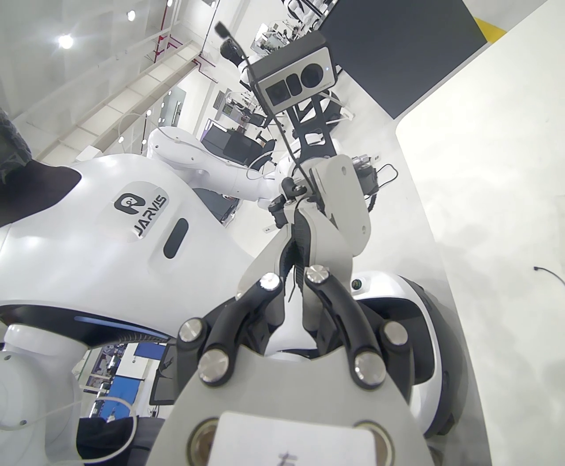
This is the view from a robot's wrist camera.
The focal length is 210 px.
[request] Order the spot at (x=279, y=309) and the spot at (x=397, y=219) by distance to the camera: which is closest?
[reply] the spot at (x=279, y=309)
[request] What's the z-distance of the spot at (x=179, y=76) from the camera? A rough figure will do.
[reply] 217 inches
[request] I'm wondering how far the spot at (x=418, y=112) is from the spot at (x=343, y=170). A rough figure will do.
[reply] 22 inches
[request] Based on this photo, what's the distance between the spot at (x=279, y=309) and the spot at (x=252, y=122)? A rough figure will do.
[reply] 184 inches
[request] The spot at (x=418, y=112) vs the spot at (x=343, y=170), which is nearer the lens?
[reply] the spot at (x=343, y=170)
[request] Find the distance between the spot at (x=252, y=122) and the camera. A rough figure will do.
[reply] 165 inches
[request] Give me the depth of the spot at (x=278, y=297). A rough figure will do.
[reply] 3 inches
